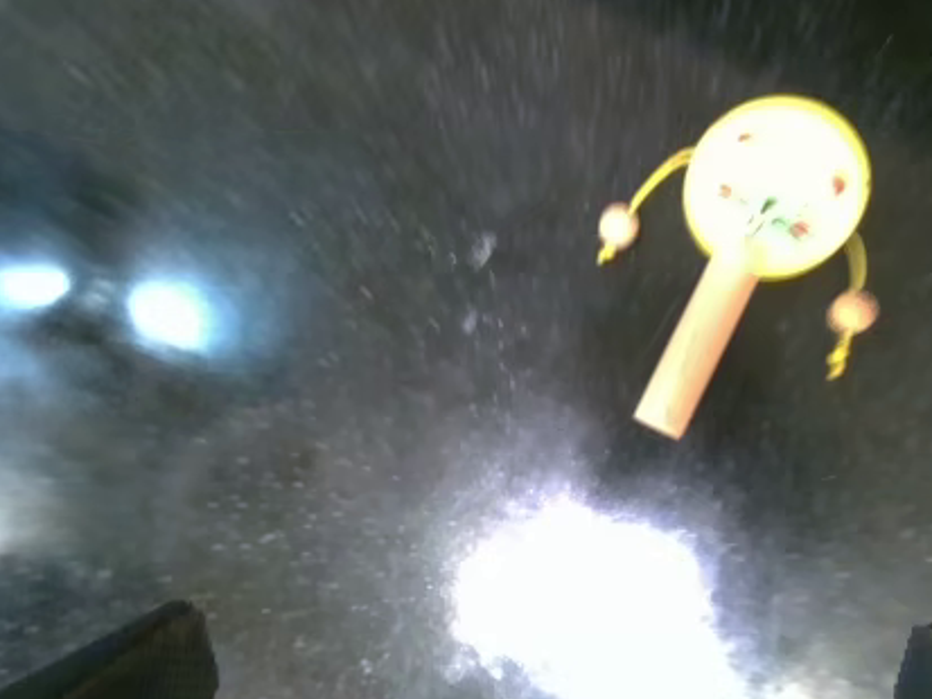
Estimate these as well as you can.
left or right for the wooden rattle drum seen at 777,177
Right.
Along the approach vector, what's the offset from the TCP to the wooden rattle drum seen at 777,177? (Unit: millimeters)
About 131 millimeters.
